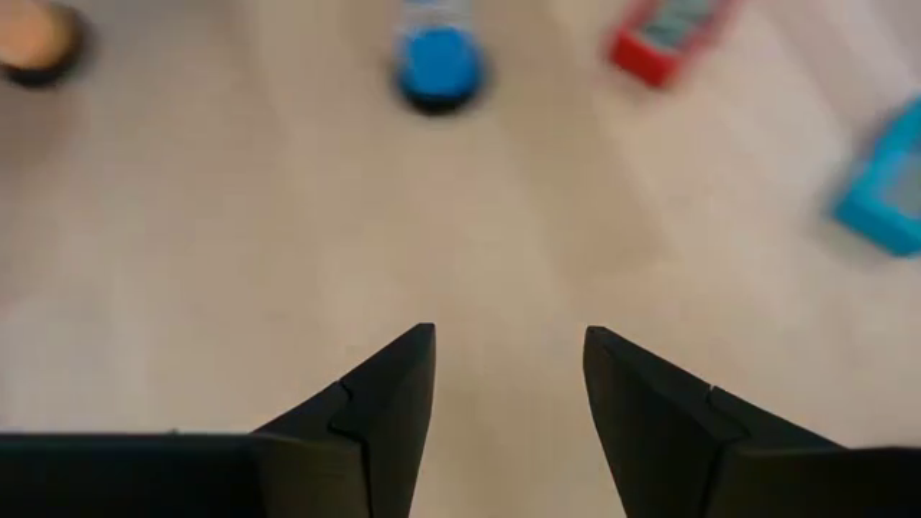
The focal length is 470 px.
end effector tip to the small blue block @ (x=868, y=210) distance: 6.8 inches.
